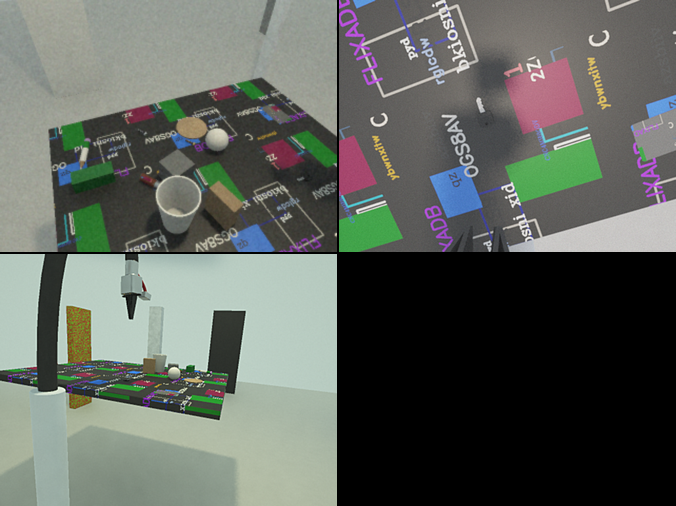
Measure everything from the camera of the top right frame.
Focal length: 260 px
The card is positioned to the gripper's right.
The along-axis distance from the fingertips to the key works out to 25.2 centimeters.
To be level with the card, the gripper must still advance 25.6 centimeters.
